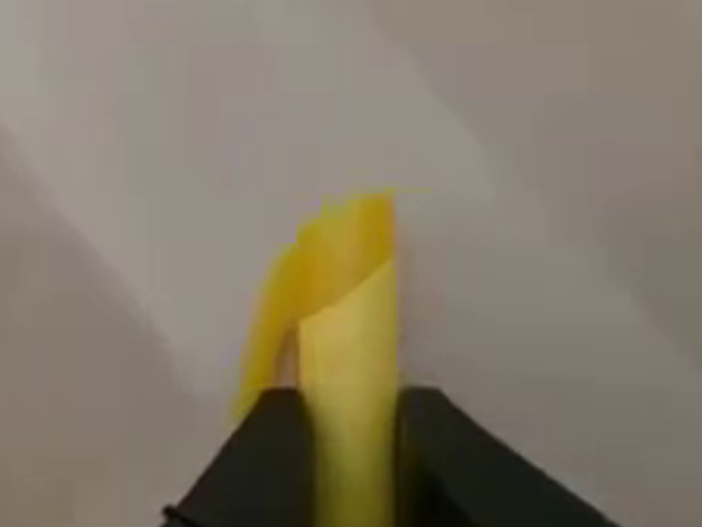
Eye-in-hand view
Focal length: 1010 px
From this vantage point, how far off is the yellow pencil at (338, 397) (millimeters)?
It's about 103 millimeters away.

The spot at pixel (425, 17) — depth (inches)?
Looks like 5.3 inches.

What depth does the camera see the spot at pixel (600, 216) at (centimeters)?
12.7 centimeters or so.

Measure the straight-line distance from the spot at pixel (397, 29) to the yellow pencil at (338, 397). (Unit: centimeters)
Looks like 5.5 centimeters.

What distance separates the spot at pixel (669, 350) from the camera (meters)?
It's about 0.122 meters away.

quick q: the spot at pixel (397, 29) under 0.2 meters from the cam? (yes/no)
Yes.

